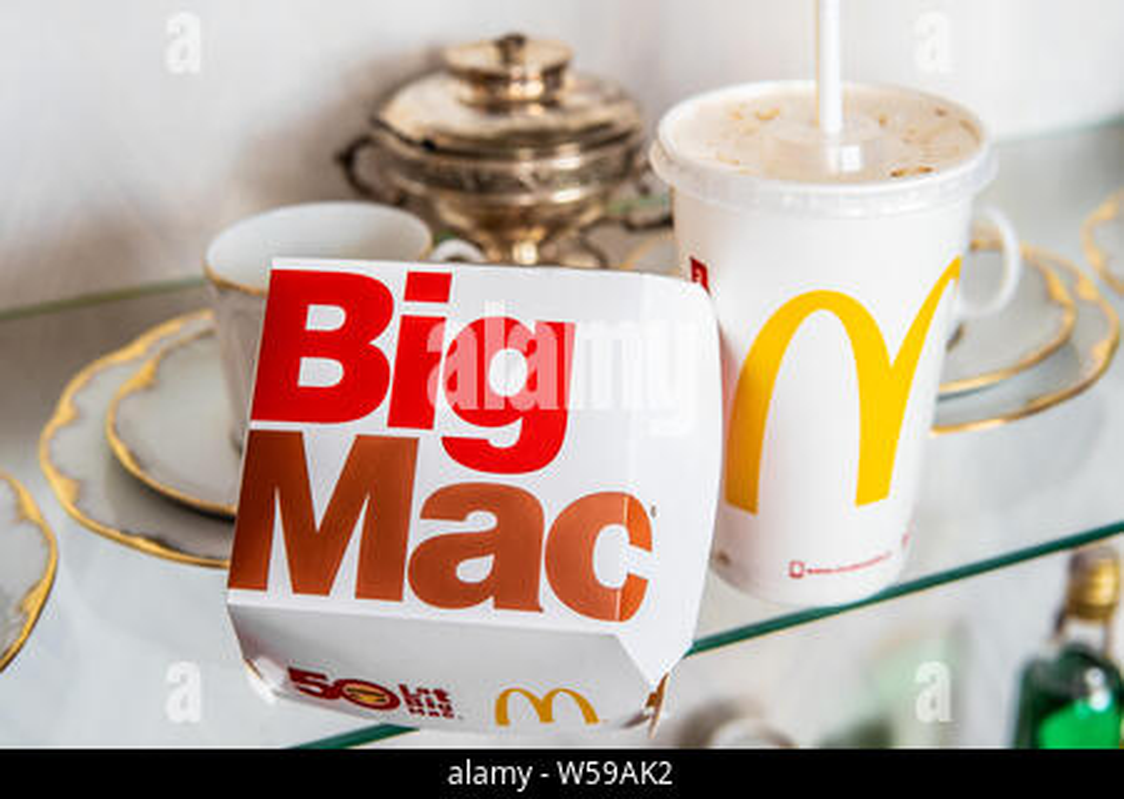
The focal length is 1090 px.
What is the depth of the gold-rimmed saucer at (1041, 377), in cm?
57.3
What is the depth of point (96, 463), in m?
0.510
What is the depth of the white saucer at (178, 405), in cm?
54.8
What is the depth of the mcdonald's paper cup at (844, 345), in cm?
39.3
